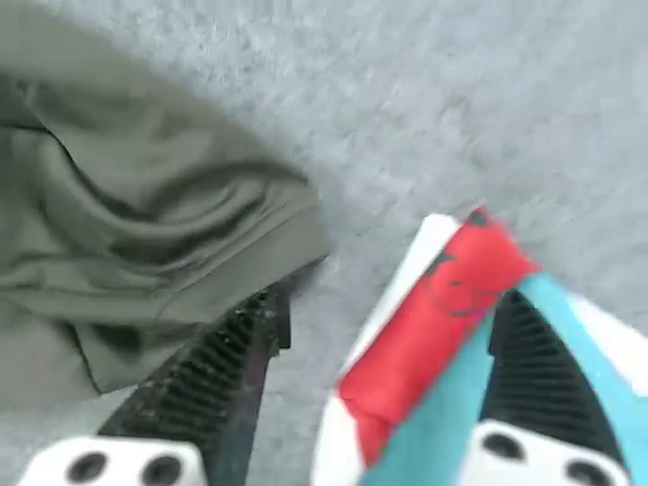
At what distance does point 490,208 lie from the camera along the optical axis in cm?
24.3

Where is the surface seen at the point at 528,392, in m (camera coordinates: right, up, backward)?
(0.041, -0.030, -0.090)

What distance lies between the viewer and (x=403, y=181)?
22.7cm

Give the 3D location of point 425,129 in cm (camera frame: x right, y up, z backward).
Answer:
(5.4, 5.4, -22.8)

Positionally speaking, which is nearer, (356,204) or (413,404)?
(413,404)

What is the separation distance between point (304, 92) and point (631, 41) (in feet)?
0.656

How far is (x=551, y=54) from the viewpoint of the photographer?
247mm

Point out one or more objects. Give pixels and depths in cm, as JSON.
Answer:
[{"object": "red shirt", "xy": [435, 305], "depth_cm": 19.9}]

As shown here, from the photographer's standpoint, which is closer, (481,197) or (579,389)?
(579,389)

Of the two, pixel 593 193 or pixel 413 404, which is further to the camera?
pixel 593 193

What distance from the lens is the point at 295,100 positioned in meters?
0.208

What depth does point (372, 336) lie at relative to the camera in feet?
0.710

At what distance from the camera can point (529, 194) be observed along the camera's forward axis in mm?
250

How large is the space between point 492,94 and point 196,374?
0.209m

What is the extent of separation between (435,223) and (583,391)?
14.3 centimetres

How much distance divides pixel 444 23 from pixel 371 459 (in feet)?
0.668

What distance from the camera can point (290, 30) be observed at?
0.204 m

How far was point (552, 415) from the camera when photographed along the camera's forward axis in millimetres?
83
